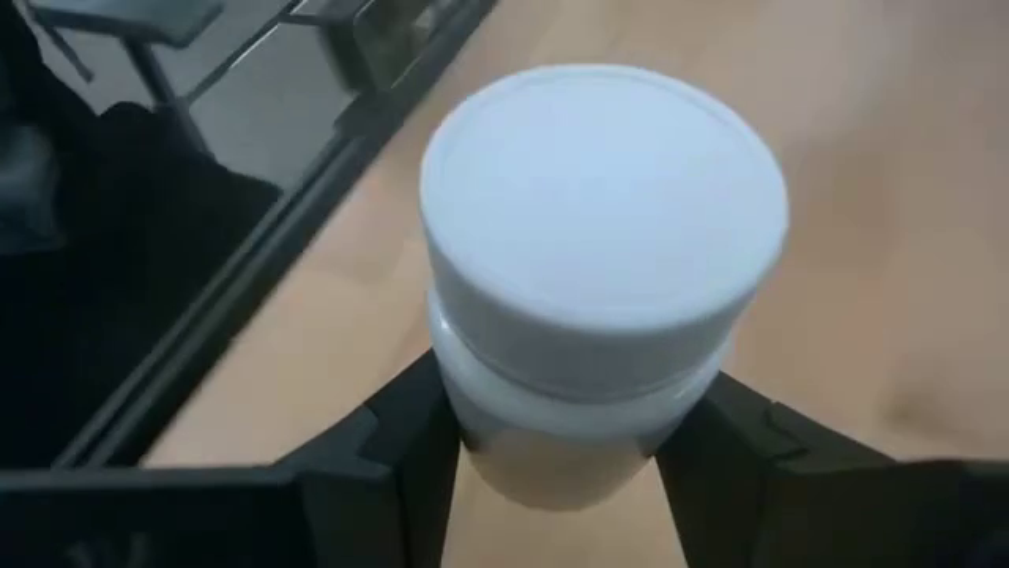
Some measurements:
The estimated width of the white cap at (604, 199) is 3.4 centimeters.
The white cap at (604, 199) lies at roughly 5.1 centimeters from the camera.
